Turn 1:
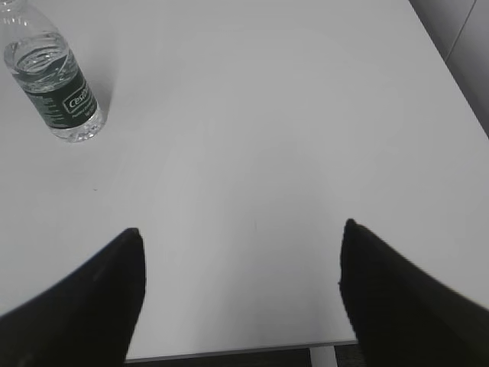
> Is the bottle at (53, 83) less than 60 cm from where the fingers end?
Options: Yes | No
Yes
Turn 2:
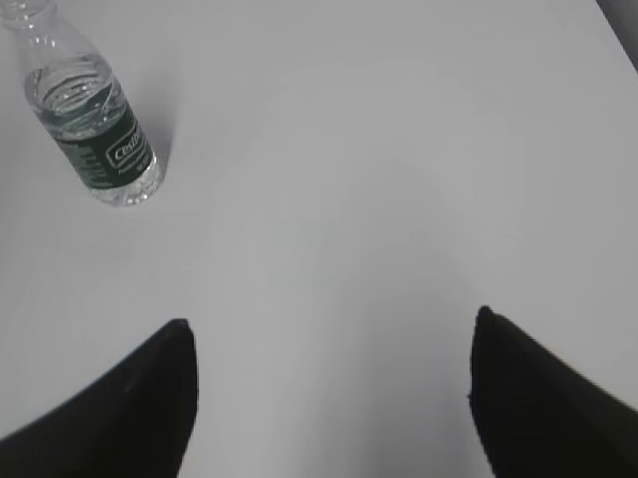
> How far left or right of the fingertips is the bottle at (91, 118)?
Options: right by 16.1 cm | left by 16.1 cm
left by 16.1 cm
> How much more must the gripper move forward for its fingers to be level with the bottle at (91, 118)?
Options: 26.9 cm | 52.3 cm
26.9 cm
